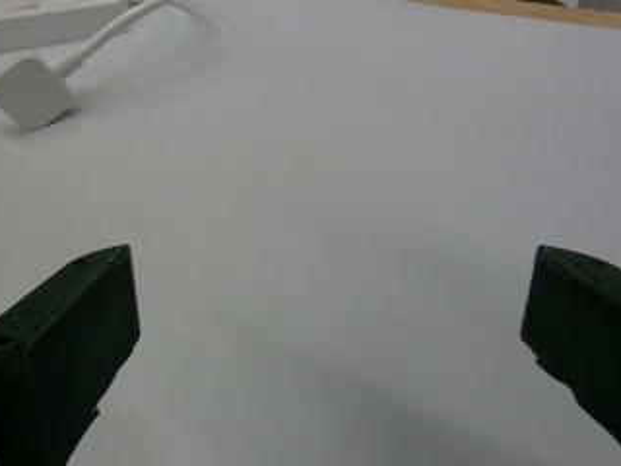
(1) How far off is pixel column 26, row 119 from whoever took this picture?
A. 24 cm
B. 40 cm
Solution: A. 24 cm
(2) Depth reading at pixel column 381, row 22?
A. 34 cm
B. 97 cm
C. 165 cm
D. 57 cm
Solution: A. 34 cm
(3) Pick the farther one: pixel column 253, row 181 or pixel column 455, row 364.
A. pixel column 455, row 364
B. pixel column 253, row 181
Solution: B. pixel column 253, row 181
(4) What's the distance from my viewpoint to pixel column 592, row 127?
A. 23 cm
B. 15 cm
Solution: A. 23 cm
